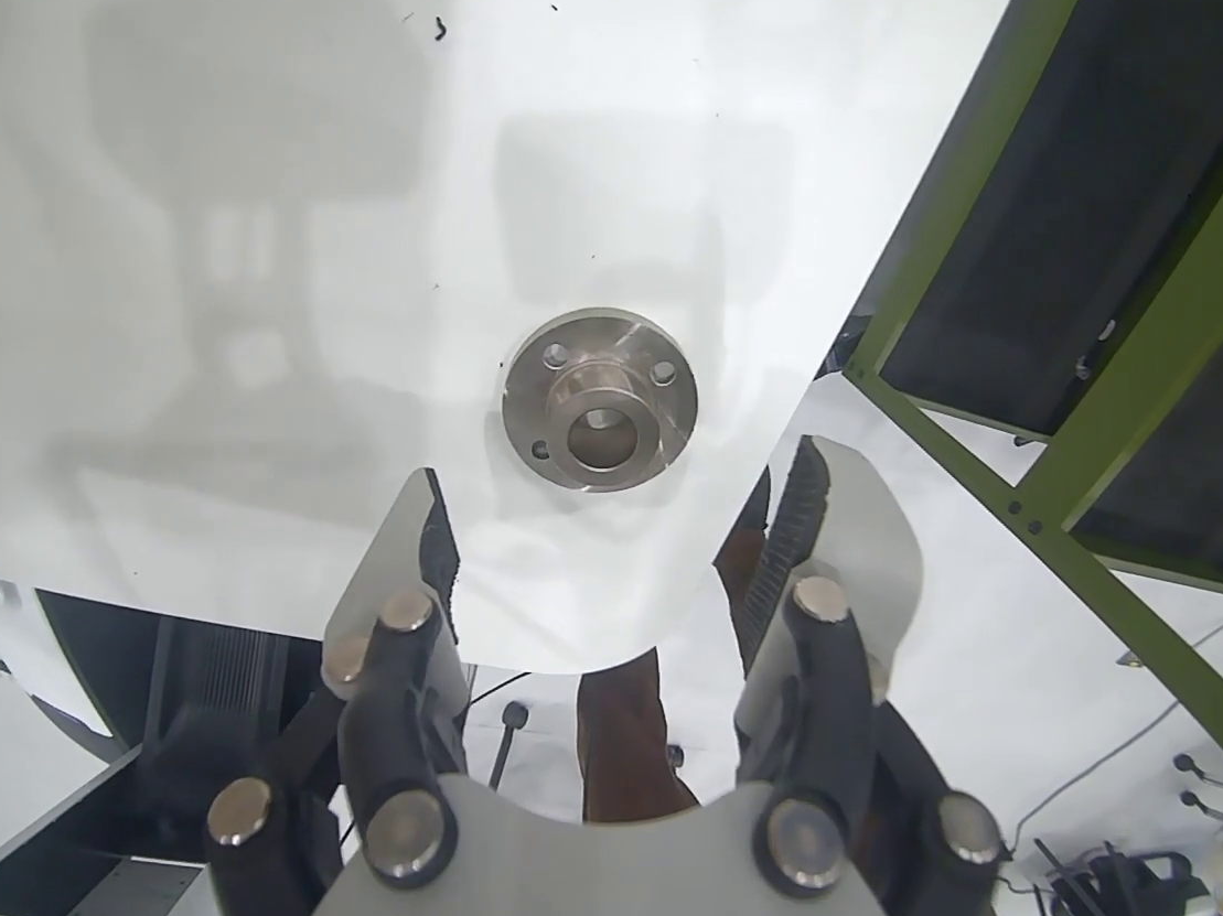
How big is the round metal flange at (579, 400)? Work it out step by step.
Physical size ≈ 5.5 cm
Edges: (502, 400), (696, 400)
Size in pixels = 696 - 502 = 194 px
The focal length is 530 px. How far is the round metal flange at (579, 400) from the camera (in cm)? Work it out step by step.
Depth = focal length × physical size / size in pixels = 530 × 5.5 / 194 = 15.0 cm
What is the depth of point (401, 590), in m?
0.091
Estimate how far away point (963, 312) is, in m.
0.635
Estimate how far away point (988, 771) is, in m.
1.636
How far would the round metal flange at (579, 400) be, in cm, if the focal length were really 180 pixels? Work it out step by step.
Depth = focal length × physical size / size in pixels = 180 × 5.5 / 194 = 5.1 cm
